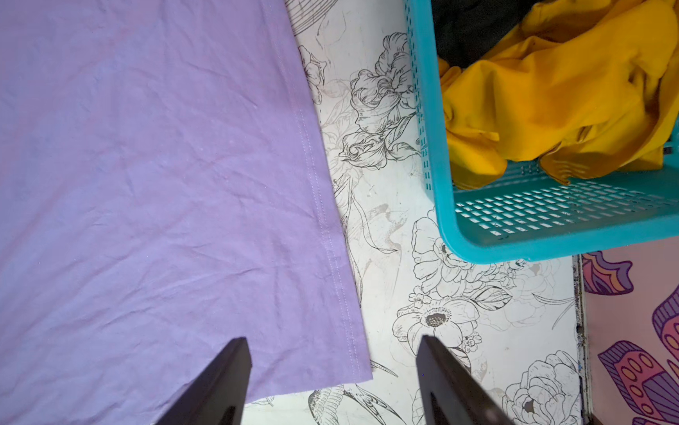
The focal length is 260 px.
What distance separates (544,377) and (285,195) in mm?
363

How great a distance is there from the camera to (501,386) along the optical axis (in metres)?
0.319

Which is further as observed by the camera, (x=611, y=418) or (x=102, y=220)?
(x=611, y=418)

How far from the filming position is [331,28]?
0.892ft

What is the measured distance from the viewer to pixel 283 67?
270 millimetres

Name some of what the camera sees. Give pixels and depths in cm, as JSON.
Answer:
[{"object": "black shirt", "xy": [480, 9], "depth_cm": 21.0}, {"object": "teal lattice basket", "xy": [533, 234], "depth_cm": 20.4}, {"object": "mustard-yellow shirt", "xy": [554, 87], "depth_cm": 19.3}]

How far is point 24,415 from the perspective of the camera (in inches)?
10.64

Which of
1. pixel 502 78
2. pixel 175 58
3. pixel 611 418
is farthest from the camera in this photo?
pixel 611 418

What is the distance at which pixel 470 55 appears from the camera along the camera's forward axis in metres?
0.233

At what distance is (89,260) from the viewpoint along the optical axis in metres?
0.265

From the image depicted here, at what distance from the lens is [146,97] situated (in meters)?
0.259

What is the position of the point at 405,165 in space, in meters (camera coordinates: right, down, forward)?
(0.073, -0.048, 0.290)

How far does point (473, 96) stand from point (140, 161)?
12.50 inches

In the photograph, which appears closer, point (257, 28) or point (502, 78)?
point (502, 78)

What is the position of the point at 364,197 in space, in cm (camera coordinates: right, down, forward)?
(2.7, -1.6, 28.9)

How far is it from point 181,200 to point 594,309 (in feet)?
1.734

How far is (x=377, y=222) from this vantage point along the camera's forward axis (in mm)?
292

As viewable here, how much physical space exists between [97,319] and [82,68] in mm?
237
